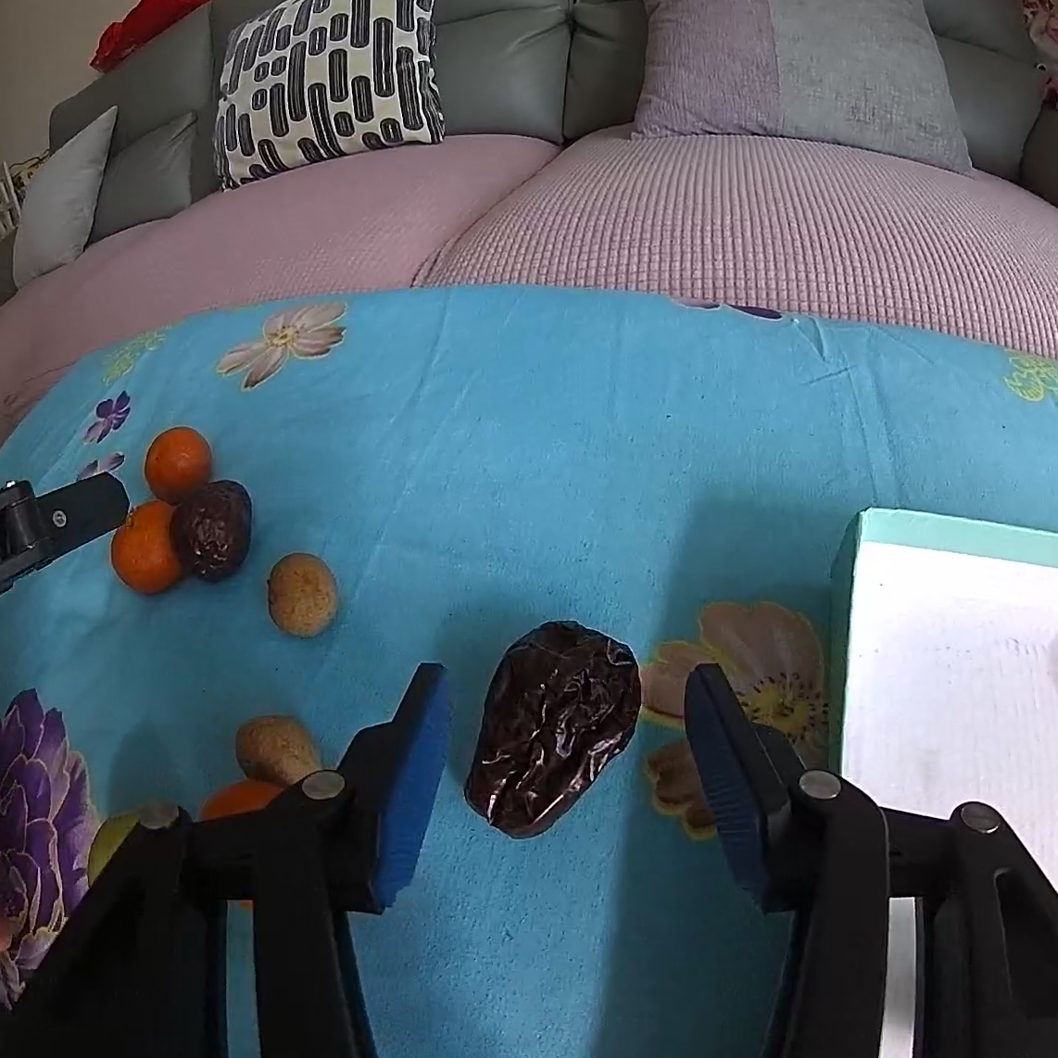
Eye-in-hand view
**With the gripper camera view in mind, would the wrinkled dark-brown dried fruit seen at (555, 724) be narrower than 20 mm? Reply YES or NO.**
NO

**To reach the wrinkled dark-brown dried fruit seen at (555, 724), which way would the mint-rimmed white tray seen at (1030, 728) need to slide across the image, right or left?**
left

